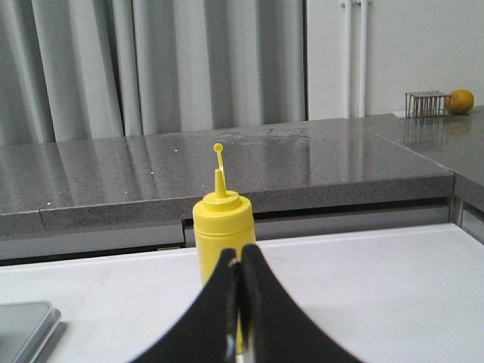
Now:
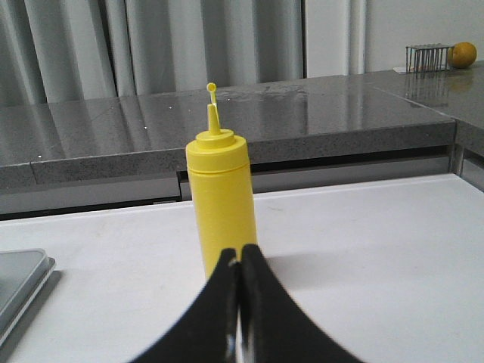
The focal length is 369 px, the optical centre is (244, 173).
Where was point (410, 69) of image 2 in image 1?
[409, 114]
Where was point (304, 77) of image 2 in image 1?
[306, 119]
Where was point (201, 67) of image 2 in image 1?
[206, 109]
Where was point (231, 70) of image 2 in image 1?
[235, 111]
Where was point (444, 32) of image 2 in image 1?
[441, 78]
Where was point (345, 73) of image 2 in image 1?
[346, 116]
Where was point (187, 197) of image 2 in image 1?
[191, 243]
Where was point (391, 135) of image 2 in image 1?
[391, 187]
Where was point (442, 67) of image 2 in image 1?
[441, 113]
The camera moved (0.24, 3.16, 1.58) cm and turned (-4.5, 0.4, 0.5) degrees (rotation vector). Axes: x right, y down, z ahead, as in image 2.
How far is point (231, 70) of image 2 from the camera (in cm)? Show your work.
Match in image 1: (235, 111)
Lens distortion: small
Corrected for the turn = (235, 111) rotated by (4.5, -0.4, -0.5) degrees = (232, 81)
Shift in y = 81 − 70 = 11 px
Pixels from centre = 81 − 173 = -92 px
Depth = (focal length × move down − pixels from centre × move ahead) / shift = (369 × 3.16 − (-92) × 1.58) / 11 = (1166.04 − (-145.36)) / 11 = 1311.4 / 11 = 119.2 cm
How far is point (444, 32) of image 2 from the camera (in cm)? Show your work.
Match in image 1: (441, 78)
Lens distortion: small
Corrected for the turn = (441, 78) rotated by (4.5, -0.4, -0.5) degrees = (441, 45)
Shift in y = 45 − 32 = 13 px
Pixels from centre = 45 − 173 = -128 px
Depth = (focal length × move down − pixels from centre × move ahead) / shift = (369 × 3.16 − (-128) × 1.58) / 13 = (1166.04 − (-202.24)) / 13 = 1368.28 / 13 = 105.3 cm
